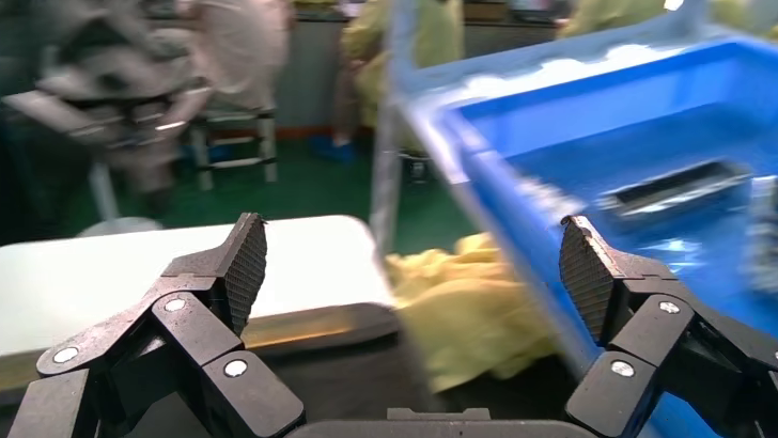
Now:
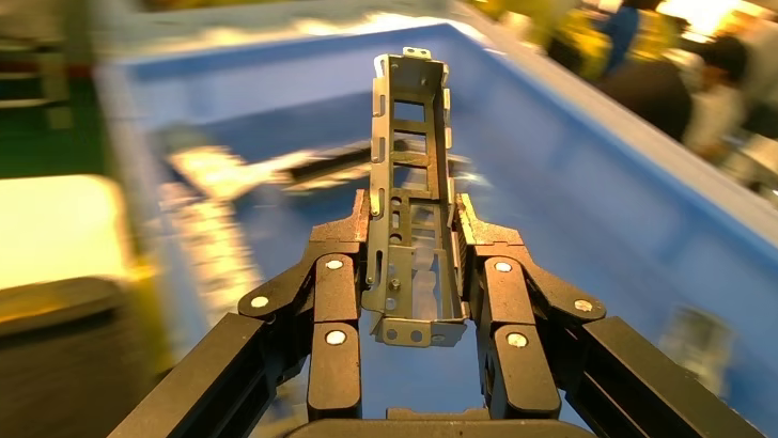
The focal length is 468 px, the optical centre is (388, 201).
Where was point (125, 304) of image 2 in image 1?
[402, 330]
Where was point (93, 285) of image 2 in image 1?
[374, 310]
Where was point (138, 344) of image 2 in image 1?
[421, 365]
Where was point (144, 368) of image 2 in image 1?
[426, 388]
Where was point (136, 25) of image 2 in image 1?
[416, 79]
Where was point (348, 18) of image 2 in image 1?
[595, 55]
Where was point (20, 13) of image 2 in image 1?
[251, 89]
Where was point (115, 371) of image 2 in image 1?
[408, 388]
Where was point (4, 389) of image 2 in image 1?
[328, 394]
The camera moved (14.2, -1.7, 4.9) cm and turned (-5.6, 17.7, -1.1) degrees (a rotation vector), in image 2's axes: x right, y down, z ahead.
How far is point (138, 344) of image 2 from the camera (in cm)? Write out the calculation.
Match in image 1: (421, 365)
Lens distortion: small
Corrected for the turn = (421, 365) rotated by (5.6, -17.7, 1.1) degrees = (273, 318)
Shift in x = 273 − 138 = 135 px
Pixels from centre = 273 − 388 = -115 px
Depth = (focal length × move right − pixels from centre × move ahead) ÷ shift = (468 × 14.2 − (-115) × 4.9) ÷ 135 = (6645.6 − (-563.5)) ÷ 135 = 7209.1 ÷ 135 = 53.4 cm
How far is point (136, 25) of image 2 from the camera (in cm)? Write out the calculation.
Match in image 1: (416, 79)
Lens distortion: small
Corrected for the turn = (416, 79) rotated by (5.6, -17.7, 1.1) degrees = (270, 23)
Shift in x = 270 − 136 = 134 px
Pixels from centre = 270 − 388 = -118 px
Depth = (focal length × move right − pixels from centre × move ahead) ÷ shift = (468 × 14.2 − (-118) × 4.9) ÷ 134 = (6645.6 − (-578.2)) ÷ 134 = 7223.8 ÷ 134 = 53.9 cm
